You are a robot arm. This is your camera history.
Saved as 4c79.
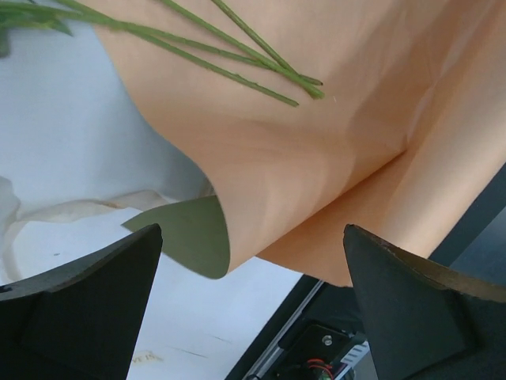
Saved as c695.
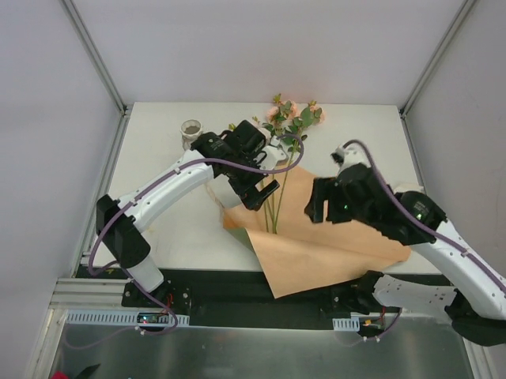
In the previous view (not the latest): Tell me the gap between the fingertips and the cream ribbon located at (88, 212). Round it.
approx. 0.25 m
